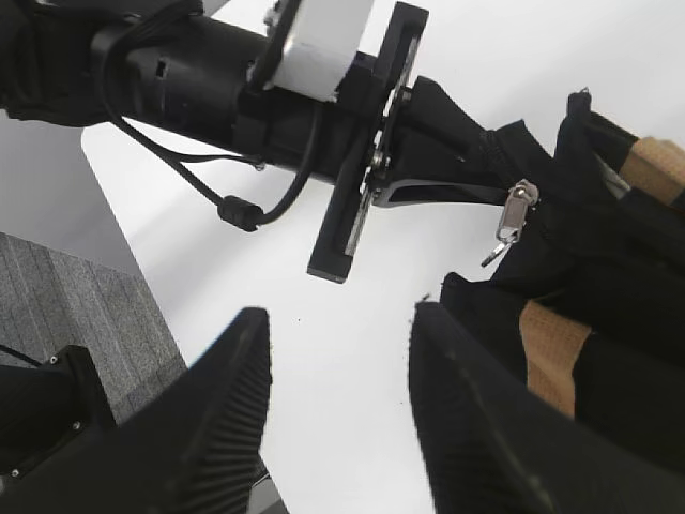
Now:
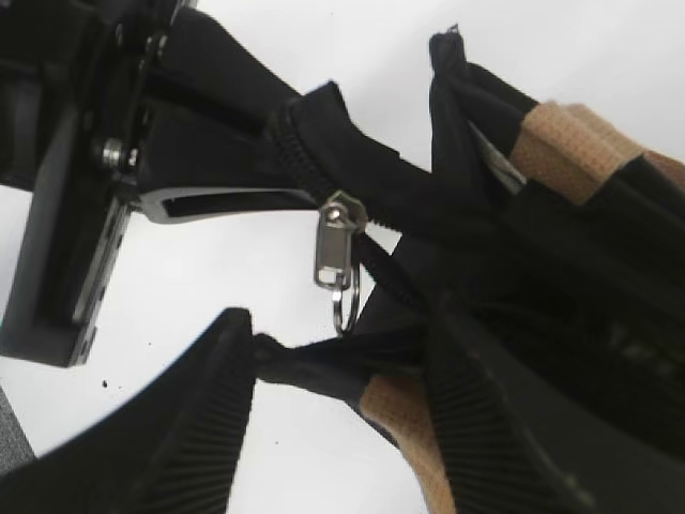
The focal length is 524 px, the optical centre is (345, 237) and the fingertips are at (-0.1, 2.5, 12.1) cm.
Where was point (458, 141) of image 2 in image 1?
[584, 160]
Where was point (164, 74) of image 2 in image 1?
[410, 114]
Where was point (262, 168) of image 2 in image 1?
[469, 168]
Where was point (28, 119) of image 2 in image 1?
[342, 137]
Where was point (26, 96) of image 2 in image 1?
[344, 124]
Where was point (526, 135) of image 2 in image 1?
[632, 156]
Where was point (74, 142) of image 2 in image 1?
[363, 151]
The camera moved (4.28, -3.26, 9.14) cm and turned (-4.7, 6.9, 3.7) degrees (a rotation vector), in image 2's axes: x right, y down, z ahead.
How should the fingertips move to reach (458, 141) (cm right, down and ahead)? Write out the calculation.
Same point in image 1: (584, 160)
Lens distortion: small
With the camera's turn undone = (584, 160) rotated by (4.7, -6.9, -3.7) degrees = (508, 107)
Shift in x = 508 - 458 = 50 px
Pixels from centre = 508 - 345 = 163 px
Depth = (focal length * move right - pixels from centre * move ahead) / shift = (524 * 4.28 - 163 * 9.14) / 50 = (2242.72 - 1489.82) / 50 = 752.9 / 50 = 15.1 cm
Right of the camera = (x - centre x) * depth / focal length = (458 - 345) * 15.1 / 524 = 3.3 cm
Down from the camera = (y - centre y) * depth / focal length = (141 - 237) * 15.1 / 524 = -2.8 cm
Offset = (right, down, depth) - fingertips = (3.3, -2.8, 15.1) - (-0.1, 2.5, 12.1) = (3.4, -5.3, 3.0) cm
Would the fingertips close on that exact spot? no
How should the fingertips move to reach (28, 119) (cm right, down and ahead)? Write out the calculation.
Same point in image 1: (342, 137)
Lens distortion: small
With the camera's turn undone = (342, 137) rotated by (4.7, -6.9, -3.7) degrees = (270, 93)
Shift in x = 270 - 28 = 242 px
Pixels from centre = 270 - 345 = -75 px
Depth = (focal length * move right - pixels from centre * move ahead) / shift = (524 * 4.28 - (-75) * 9.14) / 242 = (2242.72 - (-685.5)) / 242 = 2928.22 / 242 = 12.1 cm
Right of the camera = (x - centre x) * depth / focal length = (28 - 345) * 12.1 / 524 = -7.3 cm
Down from the camera = (y - centre y) * depth / focal length = (119 - 237) * 12.1 / 524 = -2.7 cm
Offset = (right, down, depth) - fingertips = (-7.3, -2.7, 12.1) - (-0.1, 2.5, 12.1) = (-7.2, -5.2, 0.0) cm
Would the fingertips close on that exact spot? no
